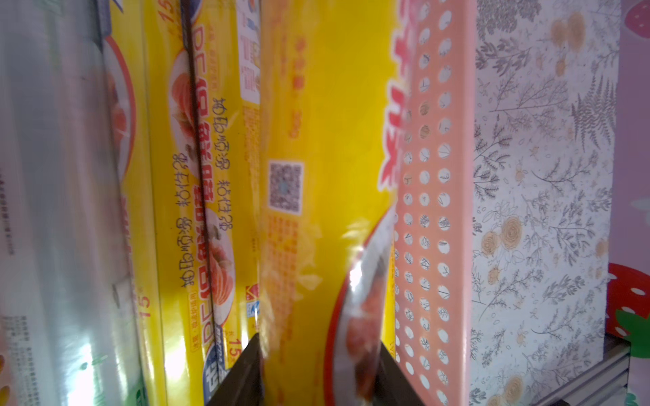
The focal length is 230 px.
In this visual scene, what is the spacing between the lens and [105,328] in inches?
4.46

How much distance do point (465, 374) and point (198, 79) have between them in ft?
0.80

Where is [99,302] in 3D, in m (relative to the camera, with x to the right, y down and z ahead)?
(-0.108, 0.043, 0.112)

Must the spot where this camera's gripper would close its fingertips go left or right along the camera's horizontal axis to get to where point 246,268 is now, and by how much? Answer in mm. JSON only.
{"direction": "left", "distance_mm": 43}

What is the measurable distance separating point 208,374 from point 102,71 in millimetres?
166

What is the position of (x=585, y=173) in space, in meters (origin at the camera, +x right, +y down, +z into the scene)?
(0.374, -0.048, 0.316)

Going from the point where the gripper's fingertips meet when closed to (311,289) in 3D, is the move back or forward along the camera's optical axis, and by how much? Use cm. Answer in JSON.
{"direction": "back", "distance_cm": 4.4}

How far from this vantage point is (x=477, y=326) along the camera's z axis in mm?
264

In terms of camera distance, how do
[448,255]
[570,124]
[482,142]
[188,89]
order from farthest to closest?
[570,124] > [482,142] > [448,255] > [188,89]

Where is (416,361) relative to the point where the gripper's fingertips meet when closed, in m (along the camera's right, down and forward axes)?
(0.080, 0.063, 0.086)

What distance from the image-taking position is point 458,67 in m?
0.14

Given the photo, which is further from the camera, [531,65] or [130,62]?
[531,65]

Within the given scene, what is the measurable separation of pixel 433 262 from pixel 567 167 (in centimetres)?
29.6

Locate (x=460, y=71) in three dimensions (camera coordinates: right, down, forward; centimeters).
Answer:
(9.0, -8.2, 14.3)

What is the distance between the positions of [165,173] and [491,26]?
1.089ft

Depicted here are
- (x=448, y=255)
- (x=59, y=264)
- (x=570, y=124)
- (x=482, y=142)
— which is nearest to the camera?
(x=59, y=264)

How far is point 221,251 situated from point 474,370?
0.32 meters

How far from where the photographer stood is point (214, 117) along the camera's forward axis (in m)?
0.13

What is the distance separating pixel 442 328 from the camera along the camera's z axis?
0.16 m

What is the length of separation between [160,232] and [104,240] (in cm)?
2.4

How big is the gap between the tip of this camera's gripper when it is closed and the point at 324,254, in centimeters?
6.2

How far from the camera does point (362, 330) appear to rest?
0.180 feet

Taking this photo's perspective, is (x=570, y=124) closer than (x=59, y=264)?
No

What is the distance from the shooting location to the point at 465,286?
15.0cm

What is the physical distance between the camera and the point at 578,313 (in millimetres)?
337

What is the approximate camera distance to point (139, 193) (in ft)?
0.39

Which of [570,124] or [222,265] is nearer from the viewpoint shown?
[222,265]
